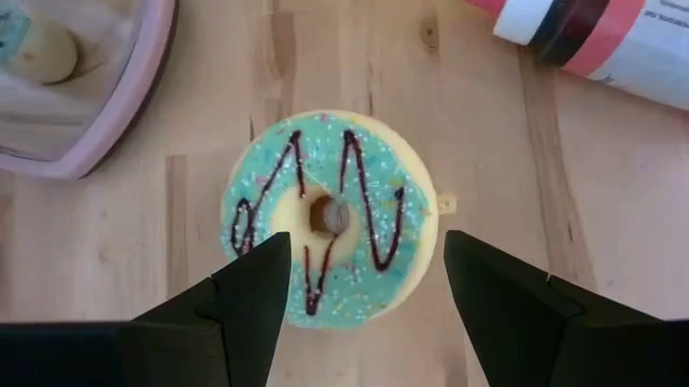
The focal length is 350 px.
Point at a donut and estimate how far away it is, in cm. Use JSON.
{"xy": [331, 184], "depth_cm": 12.6}
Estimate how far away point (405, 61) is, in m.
0.15
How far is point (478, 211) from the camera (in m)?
0.14
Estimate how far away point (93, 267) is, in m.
0.17
